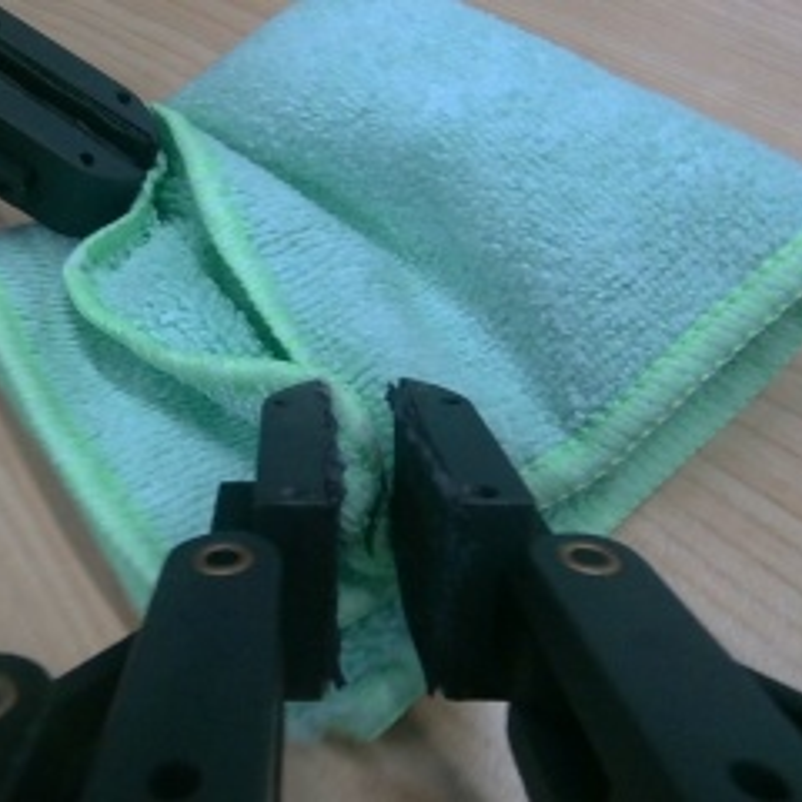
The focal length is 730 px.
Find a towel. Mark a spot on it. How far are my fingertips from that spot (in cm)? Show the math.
Where the fingertips would meet: at (356, 456), depth ≈ 11.2 cm
Towel: at (436, 208), depth ≈ 11.1 cm
Ahead = object depth - fingertip depth = 11.1 - 11.2 = -0.1 cm
Right of the fingertips ≈ 1.2 cm
Down from the fingertips ≈ -3.8 cm
Distance = √(ahead² + right² + down²) = √((-0.1)² + 1.2² + (-3.8)²) = 4.0 cm
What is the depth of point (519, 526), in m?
0.073
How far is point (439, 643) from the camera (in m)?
0.077
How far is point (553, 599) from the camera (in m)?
0.065
